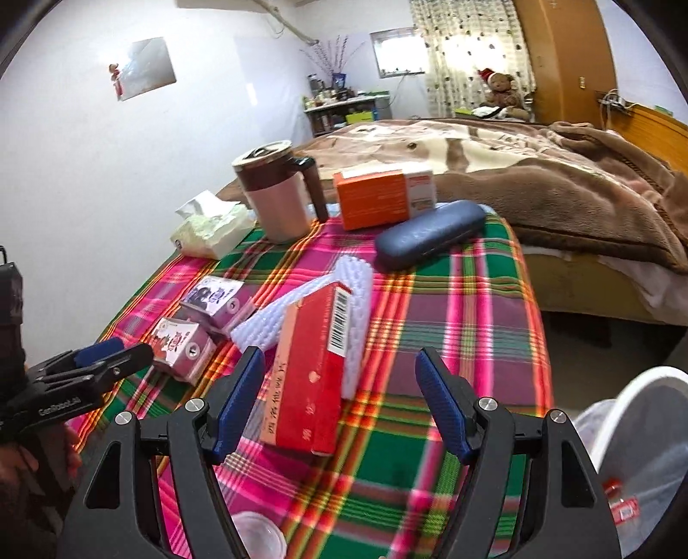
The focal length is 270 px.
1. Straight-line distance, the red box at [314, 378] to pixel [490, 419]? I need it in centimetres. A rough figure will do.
10 cm
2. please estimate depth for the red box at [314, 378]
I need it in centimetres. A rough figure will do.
14 cm
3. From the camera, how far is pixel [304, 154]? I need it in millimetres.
1008 mm
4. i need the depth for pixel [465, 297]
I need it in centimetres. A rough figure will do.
22 cm
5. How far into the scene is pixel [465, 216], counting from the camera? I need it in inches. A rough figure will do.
11 in
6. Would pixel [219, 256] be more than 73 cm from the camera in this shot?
no
